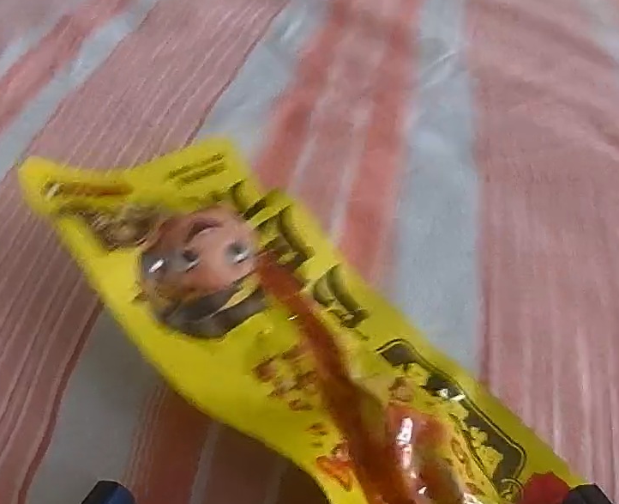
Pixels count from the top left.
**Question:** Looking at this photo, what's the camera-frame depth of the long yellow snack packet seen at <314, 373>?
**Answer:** Estimated at 10.4 cm.

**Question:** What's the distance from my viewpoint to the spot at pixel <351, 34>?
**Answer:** Around 25.4 cm.

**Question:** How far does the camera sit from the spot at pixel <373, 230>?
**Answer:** That's 16.4 cm.

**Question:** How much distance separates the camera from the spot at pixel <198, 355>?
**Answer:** Maybe 10.5 cm.

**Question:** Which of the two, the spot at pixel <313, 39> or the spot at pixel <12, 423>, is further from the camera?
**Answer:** The spot at pixel <313, 39> is further.

